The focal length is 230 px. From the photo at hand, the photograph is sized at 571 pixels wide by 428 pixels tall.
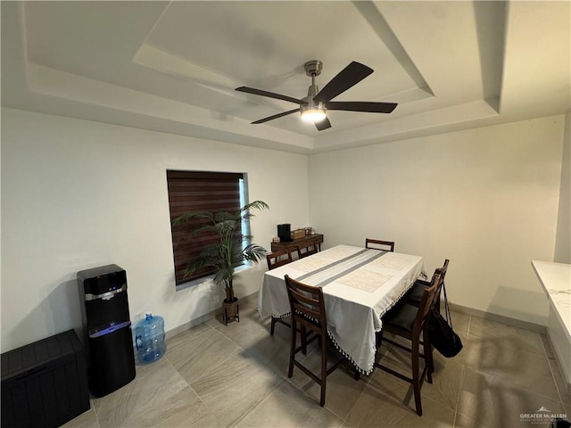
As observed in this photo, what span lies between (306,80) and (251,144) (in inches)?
58.0

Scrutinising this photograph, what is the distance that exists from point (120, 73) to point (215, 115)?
3.07 feet

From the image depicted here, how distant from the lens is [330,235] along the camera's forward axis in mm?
4266

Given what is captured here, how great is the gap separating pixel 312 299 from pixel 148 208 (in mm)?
1940

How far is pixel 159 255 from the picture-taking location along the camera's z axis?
2574 mm

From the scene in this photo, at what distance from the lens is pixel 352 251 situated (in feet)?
9.78

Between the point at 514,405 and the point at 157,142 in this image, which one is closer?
the point at 514,405

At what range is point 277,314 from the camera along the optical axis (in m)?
2.22

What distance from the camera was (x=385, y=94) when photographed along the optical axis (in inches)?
91.4

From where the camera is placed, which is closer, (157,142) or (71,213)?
(71,213)

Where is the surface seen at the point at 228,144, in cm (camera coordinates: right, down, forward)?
(-77, -95, 314)

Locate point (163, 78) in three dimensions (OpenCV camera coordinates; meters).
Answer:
(-0.93, -1.04, 1.77)

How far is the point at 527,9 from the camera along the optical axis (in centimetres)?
101

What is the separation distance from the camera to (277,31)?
1.39m

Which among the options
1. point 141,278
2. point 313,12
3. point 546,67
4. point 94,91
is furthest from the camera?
point 141,278

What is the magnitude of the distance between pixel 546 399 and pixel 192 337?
10.4 feet

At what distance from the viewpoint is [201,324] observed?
291cm

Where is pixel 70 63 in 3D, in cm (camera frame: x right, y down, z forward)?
(-143, -100, 154)

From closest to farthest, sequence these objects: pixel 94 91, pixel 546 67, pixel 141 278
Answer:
pixel 546 67 → pixel 94 91 → pixel 141 278

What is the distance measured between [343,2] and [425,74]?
3.39ft

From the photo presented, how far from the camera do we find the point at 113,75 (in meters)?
1.69

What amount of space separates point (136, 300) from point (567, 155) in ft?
15.0

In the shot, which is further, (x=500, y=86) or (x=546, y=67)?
(x=500, y=86)
